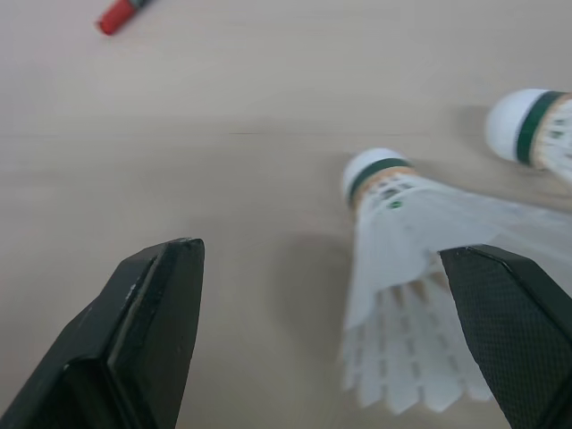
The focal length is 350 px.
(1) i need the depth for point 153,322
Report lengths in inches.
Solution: 2.4 inches
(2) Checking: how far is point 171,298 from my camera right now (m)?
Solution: 0.070 metres
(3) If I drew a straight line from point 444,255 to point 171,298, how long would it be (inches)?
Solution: 2.9 inches
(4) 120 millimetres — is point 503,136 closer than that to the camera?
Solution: no
